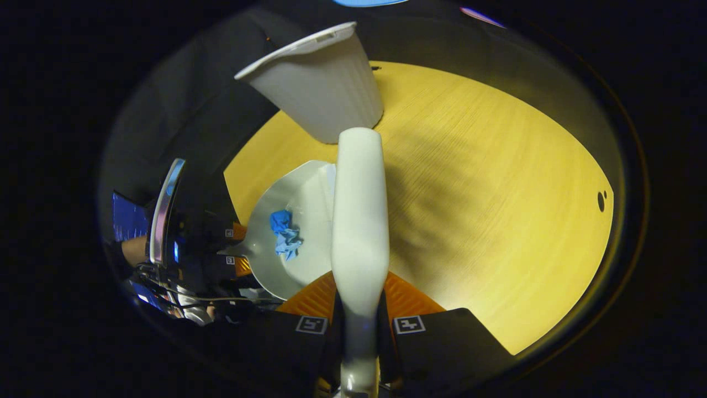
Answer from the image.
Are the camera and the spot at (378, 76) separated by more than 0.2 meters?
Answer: Yes
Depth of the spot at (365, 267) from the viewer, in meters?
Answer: Approx. 0.093 meters
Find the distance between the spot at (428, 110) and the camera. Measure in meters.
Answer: Approx. 0.269 meters
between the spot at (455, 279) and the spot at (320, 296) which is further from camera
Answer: The spot at (455, 279)
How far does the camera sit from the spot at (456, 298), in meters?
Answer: Approx. 0.173 meters
